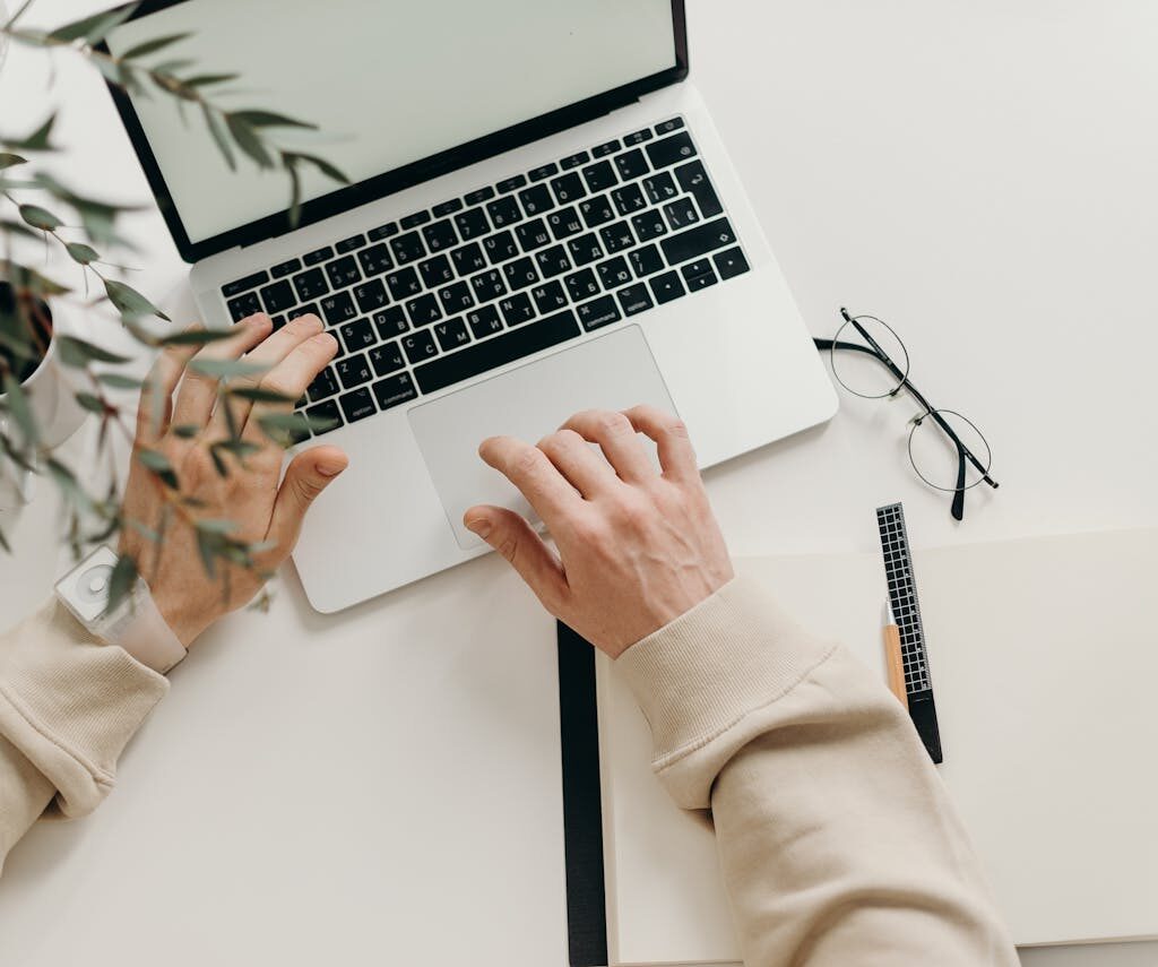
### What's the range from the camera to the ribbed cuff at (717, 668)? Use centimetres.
84.3

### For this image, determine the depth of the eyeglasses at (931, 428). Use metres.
0.940

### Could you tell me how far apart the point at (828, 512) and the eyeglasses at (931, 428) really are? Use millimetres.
78

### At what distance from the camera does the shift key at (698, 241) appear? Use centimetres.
92.9

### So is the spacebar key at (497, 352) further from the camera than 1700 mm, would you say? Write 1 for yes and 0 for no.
0

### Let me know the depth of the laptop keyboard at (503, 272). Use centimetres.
92.2

